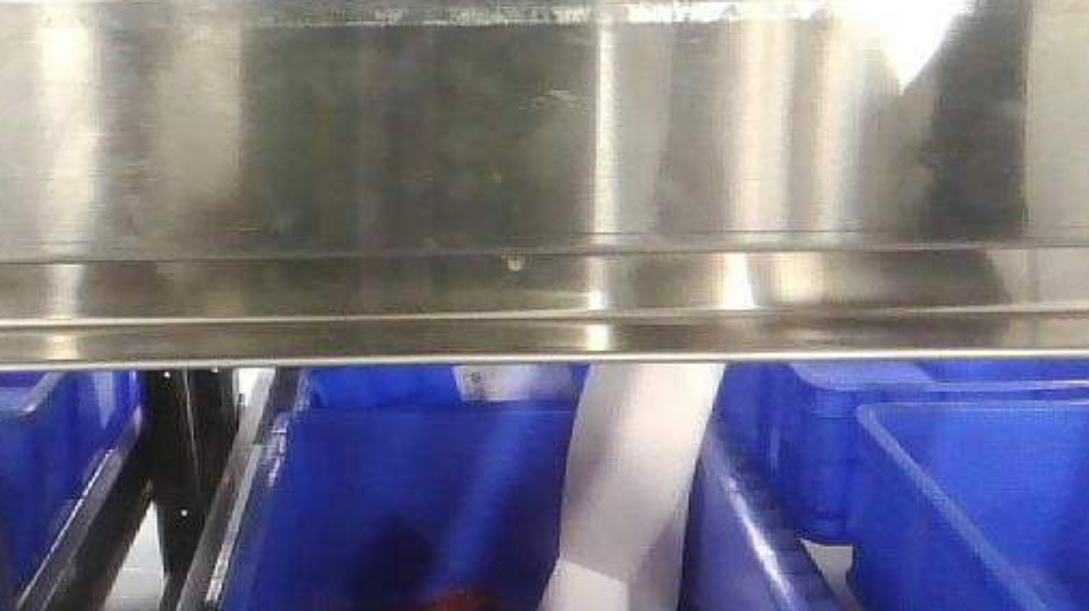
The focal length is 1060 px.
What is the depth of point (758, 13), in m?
0.259
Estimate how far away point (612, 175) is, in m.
0.268
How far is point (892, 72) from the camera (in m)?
0.262
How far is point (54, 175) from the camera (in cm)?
26.8
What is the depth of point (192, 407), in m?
1.212
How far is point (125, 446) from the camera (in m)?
1.174
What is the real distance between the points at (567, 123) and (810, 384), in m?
0.800
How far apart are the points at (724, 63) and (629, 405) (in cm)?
62.4
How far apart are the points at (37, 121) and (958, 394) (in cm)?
90.6
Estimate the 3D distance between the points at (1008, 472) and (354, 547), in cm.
56.6
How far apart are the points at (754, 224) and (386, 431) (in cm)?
64.9
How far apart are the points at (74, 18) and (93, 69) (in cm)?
1.3
